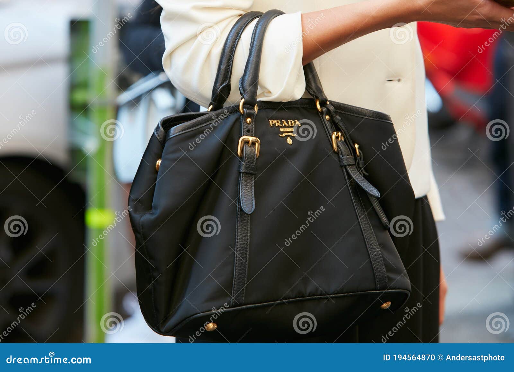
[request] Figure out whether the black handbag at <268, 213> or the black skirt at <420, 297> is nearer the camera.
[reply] the black handbag
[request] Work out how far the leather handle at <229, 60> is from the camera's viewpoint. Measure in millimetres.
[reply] 977 millimetres
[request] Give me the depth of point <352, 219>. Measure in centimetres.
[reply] 99.4 centimetres
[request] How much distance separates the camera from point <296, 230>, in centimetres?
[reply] 97.4 centimetres
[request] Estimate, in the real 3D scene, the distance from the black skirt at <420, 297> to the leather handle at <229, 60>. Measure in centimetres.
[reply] 47.0 centimetres
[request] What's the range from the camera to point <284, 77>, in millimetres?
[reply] 970 millimetres
